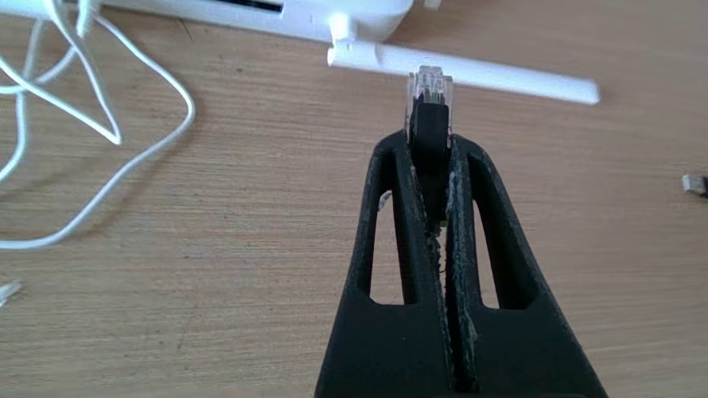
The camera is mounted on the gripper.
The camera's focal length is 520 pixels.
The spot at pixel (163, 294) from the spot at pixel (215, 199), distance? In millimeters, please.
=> 46 mm
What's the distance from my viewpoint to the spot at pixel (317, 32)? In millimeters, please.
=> 264 mm
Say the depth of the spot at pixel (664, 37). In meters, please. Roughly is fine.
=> 0.37 m
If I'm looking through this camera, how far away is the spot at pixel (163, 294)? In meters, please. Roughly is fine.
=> 0.22 m
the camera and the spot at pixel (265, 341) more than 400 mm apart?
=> no
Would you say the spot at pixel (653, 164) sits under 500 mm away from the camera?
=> yes
